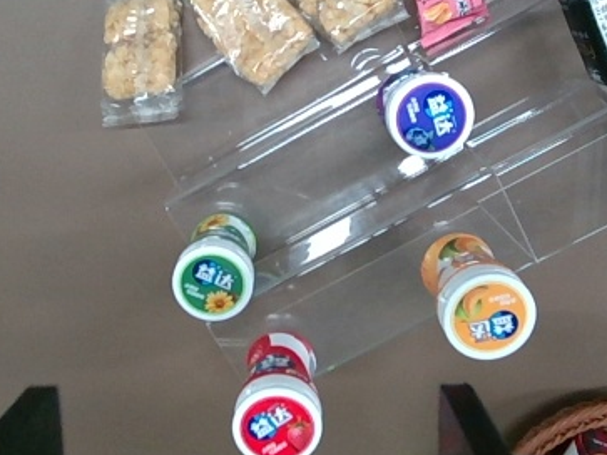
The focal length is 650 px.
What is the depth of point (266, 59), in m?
0.525
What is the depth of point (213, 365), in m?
0.633
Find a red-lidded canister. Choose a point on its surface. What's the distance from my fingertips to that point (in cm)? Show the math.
Where the fingertips would meet: pixel (256, 391), depth ≈ 15.5 cm
Red-lidded canister: pixel (278, 412), depth ≈ 38.6 cm
Ahead = object depth − fingertip depth = 38.6 − 15.5 = 23.1 cm
Right of the fingertips ≈ -0.1 cm
Down from the fingertips ≈ 9.2 cm
Straight-line distance = √(ahead² + right² + down²) = √(23.1² + (-0.1)² + 9.2²) = 24.9 cm
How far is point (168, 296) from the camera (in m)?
0.619
